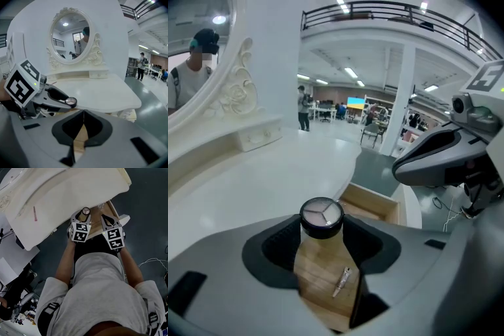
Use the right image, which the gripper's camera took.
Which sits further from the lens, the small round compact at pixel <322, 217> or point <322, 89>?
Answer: point <322, 89>
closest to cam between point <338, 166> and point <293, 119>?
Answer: point <338, 166>
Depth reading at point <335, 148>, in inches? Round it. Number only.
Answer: 13
